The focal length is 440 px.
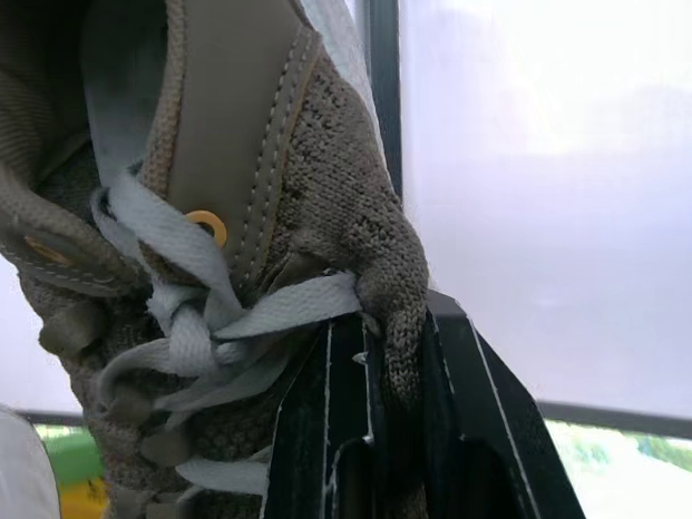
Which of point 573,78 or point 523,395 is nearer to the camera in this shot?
point 523,395

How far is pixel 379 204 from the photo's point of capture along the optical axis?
3.15 inches

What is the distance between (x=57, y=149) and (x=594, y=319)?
2.140 ft

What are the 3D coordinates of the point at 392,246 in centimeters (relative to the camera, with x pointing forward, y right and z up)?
(7.9, 0.8, 0.2)

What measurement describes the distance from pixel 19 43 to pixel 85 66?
1.2 centimetres

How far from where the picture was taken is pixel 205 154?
0.078 metres

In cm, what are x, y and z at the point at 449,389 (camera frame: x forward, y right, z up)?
(6.5, 1.5, -1.9)

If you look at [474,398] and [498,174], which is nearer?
[474,398]

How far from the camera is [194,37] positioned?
0.240 ft

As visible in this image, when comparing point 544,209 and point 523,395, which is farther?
point 544,209

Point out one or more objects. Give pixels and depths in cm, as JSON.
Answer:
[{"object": "held grey shoe", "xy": [215, 214], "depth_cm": 8.0}]

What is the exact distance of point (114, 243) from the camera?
0.261ft

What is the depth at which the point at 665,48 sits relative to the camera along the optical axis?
0.500 meters

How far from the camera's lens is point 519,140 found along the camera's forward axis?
591 millimetres

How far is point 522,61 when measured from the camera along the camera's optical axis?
0.565 m

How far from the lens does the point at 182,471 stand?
8.5 cm

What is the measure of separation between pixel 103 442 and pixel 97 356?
0.019m
